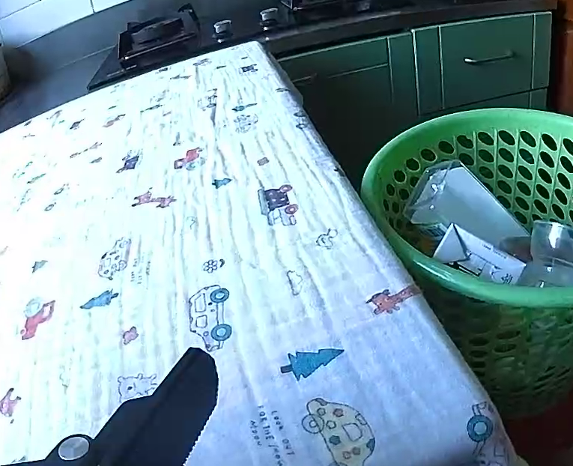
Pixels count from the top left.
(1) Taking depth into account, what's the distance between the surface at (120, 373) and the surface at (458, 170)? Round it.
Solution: 29 centimeters
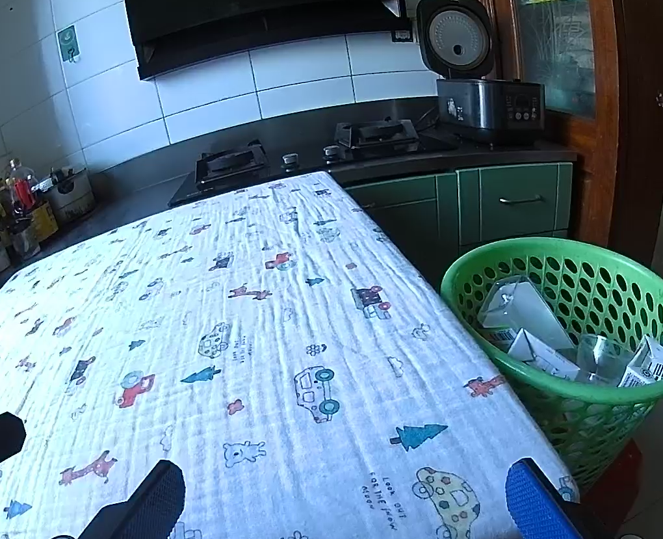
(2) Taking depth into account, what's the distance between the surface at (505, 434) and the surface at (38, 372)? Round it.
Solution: 44 centimeters
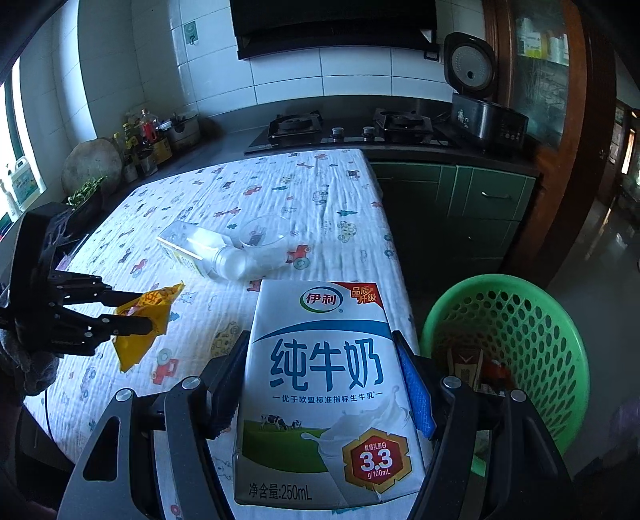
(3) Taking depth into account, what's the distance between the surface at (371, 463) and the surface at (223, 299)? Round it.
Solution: 26 centimeters
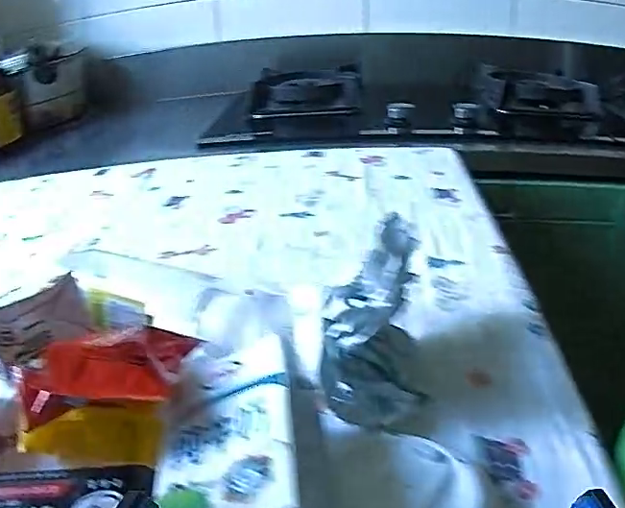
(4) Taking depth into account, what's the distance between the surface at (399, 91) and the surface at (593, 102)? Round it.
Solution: 39 centimeters
